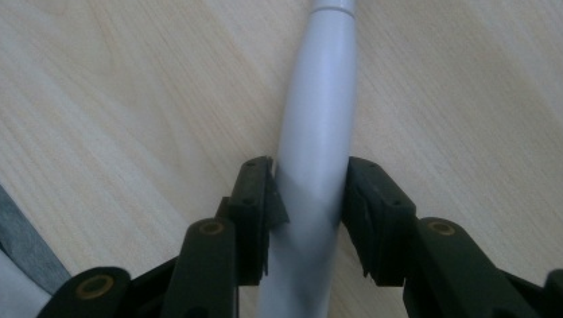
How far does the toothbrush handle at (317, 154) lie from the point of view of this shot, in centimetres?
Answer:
8.4
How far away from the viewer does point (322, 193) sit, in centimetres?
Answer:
8.4
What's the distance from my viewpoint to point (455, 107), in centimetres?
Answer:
11.9
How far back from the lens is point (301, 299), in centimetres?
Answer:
8.7
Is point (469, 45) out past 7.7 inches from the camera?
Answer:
no
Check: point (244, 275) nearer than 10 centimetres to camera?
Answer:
yes
